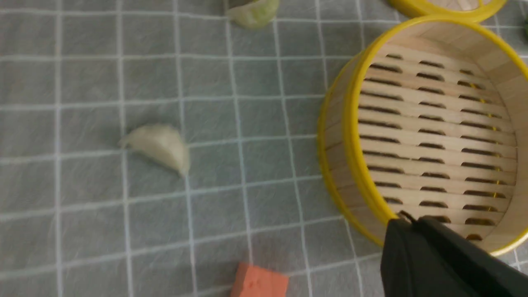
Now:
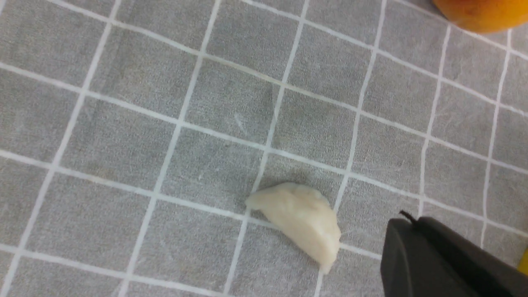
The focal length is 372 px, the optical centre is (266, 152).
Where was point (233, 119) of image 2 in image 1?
[93, 91]
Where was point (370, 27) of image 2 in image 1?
[165, 2]
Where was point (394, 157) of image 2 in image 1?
[211, 78]
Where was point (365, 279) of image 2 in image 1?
[216, 156]
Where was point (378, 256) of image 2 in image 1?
[219, 141]
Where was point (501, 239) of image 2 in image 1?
[302, 104]
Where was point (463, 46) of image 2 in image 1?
out of view
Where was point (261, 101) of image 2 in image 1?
[108, 74]
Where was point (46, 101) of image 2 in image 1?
out of view
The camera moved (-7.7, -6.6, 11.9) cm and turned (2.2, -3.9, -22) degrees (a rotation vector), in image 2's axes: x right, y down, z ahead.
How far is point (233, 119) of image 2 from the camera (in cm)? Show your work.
In image 1: (93, 91)
Lens distortion: small
Corrected for the turn = (93, 91) rotated by (-2.2, 3.9, 22) degrees = (155, 53)
Parallax in x = 155 − 233 = -78 px
Pixels from centre = 155 − 266 = -111 px
Depth = (focal length × move right − pixels from centre × move ahead) ÷ parallax = (372 × (-7.7) − (-111) × 11.9) ÷ (-78) = (-2864.4 − (-1320.9)) ÷ (-78) = -1543.5 ÷ (-78) = 19.8 cm
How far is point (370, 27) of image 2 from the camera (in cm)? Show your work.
In image 1: (165, 2)
Lens distortion: small
Corrected for the turn = (165, 2) rotated by (-2.2, 3.9, 22) degrees = (251, -2)
Parallax in x = 251 − 370 = -119 px
Pixels from centre = 251 − 266 = -15 px
Depth = (focal length × move right − pixels from centre × move ahead) ÷ parallax = (372 × (-7.7) − (-15) × 11.9) ÷ (-119) = (-2864.4 − (-178.5)) ÷ (-119) = -2685.9 ÷ (-119) = 22.6 cm
